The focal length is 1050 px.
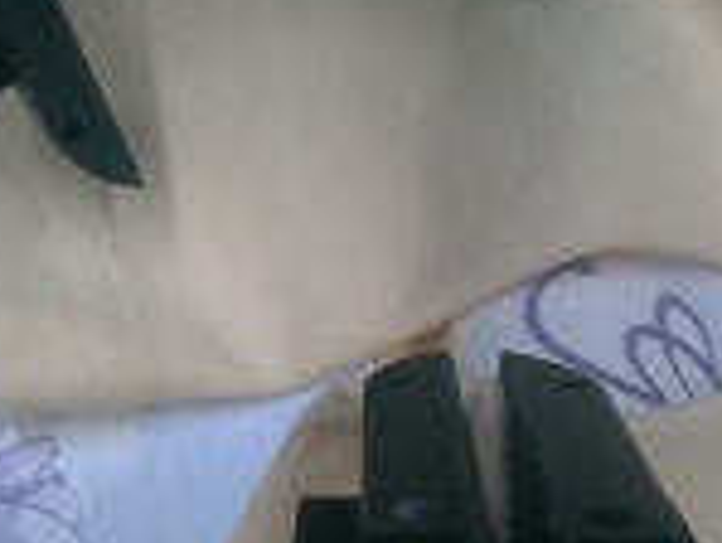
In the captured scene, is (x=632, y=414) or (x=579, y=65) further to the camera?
(x=579, y=65)

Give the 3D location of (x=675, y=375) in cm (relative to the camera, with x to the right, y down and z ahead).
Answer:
(4.1, 1.4, 13.6)

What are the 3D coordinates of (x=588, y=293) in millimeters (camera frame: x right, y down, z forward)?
(30, 3, 138)

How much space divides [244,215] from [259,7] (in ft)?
0.129

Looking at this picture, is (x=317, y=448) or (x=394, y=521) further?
(x=317, y=448)

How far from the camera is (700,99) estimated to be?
0.529ft

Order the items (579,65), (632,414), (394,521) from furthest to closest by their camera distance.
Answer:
(579,65) → (632,414) → (394,521)

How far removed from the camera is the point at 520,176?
0.150 metres

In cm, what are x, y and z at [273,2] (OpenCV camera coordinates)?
(-1.4, -4.4, 17.8)

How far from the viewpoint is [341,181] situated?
0.163 meters

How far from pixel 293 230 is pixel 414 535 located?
0.086 metres

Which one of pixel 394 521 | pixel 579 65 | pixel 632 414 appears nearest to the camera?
pixel 394 521

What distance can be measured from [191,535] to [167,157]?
5.8cm

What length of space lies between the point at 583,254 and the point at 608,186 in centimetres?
1.1

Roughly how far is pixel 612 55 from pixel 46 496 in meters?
0.104

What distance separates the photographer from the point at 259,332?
0.147 metres

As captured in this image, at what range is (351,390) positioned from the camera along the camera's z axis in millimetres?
142

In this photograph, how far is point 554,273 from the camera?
139mm

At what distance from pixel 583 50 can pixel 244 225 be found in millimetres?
58

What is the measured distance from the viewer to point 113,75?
0.555 feet

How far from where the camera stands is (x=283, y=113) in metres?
0.168

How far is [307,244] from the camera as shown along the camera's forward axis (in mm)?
156
